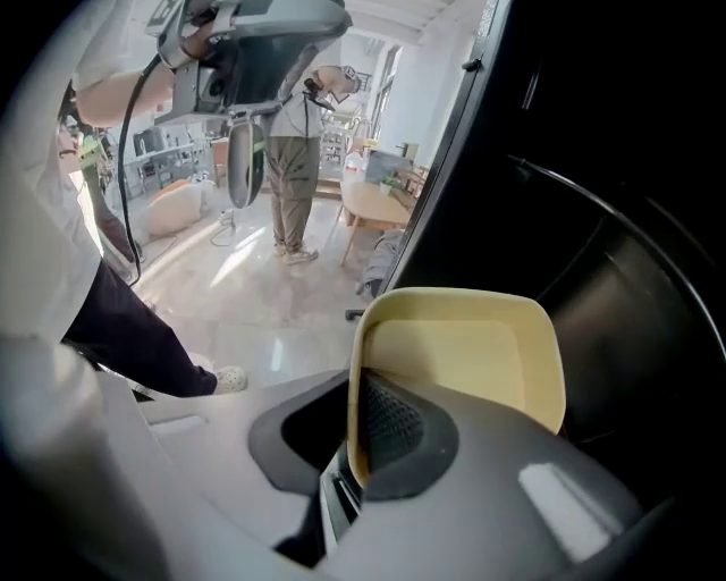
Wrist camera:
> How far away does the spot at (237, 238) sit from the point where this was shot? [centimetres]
Estimated at 119.1 cm.
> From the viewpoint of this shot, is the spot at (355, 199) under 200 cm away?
Yep
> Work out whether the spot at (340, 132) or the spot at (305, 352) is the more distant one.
The spot at (340, 132), by depth.
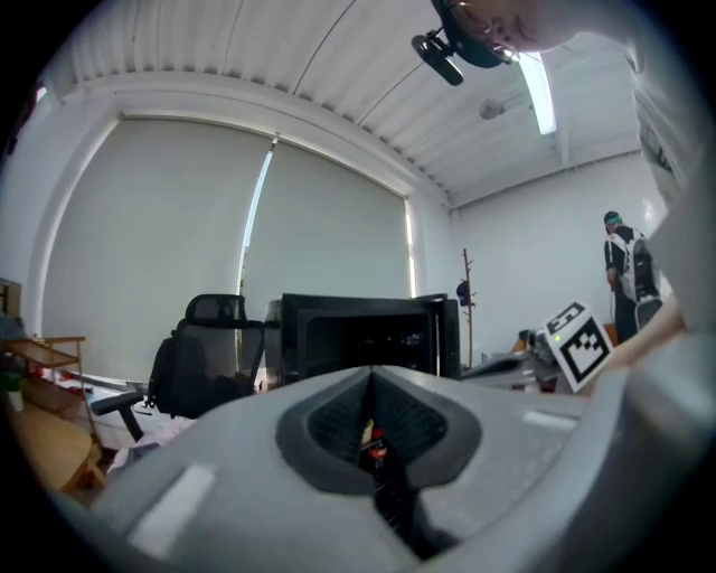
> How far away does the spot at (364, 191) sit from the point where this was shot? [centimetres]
Estimated at 170.7 cm.
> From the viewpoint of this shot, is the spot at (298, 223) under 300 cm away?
Yep
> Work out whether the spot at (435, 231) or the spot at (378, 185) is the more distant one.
The spot at (435, 231), by depth.
